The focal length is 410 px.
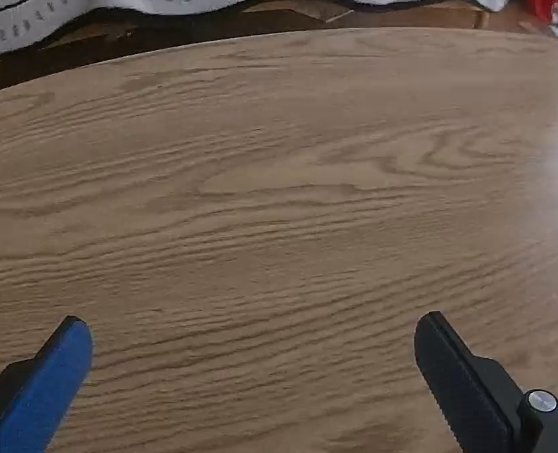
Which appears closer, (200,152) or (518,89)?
(200,152)

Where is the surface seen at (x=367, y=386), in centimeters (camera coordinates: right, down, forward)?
(4.4, 7.9, 18.9)

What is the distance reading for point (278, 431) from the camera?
0.573 feet

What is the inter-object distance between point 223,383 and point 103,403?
0.202ft

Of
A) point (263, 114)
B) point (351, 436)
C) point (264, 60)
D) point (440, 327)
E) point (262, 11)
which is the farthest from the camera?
point (262, 11)

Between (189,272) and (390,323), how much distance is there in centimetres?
11.3

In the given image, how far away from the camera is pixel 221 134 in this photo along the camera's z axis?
0.966 ft

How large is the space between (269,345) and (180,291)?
5.7cm

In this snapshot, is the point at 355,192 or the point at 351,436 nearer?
the point at 351,436

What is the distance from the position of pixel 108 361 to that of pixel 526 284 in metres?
0.248

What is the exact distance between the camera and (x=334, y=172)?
275 mm

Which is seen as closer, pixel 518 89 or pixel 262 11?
pixel 518 89

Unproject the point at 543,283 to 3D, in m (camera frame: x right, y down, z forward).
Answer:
(0.172, 0.039, 0.225)

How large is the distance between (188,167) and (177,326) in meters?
0.116

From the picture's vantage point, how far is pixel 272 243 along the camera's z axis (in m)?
0.239

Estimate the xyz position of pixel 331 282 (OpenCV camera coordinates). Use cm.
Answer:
(2.9, 3.1, 22.4)

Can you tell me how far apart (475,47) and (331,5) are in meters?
0.496

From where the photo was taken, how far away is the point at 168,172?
270 millimetres

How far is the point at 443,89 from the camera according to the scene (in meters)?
0.347

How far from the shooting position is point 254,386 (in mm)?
188

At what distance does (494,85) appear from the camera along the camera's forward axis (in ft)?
1.182

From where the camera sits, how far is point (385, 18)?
2.890 ft

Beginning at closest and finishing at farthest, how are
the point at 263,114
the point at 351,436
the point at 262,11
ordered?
the point at 351,436
the point at 263,114
the point at 262,11
